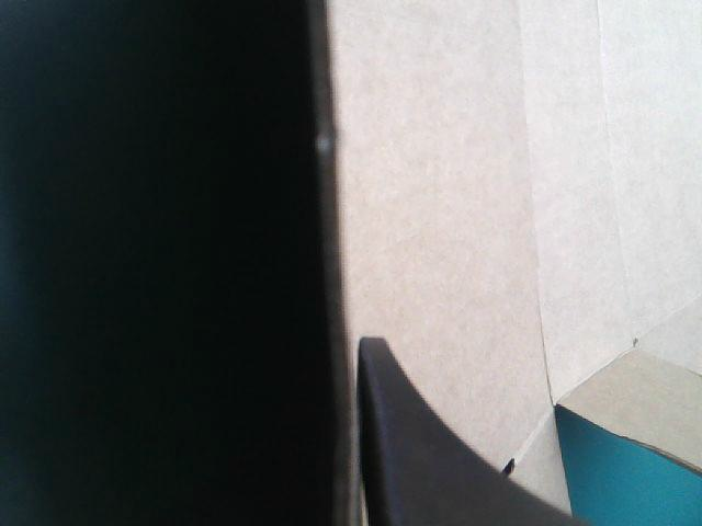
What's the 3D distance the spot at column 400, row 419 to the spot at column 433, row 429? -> Around 0.5 centimeters, point to point.
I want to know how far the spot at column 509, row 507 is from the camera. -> It's about 6.0 centimeters away.
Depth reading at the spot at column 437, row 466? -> Around 7.0 centimeters.
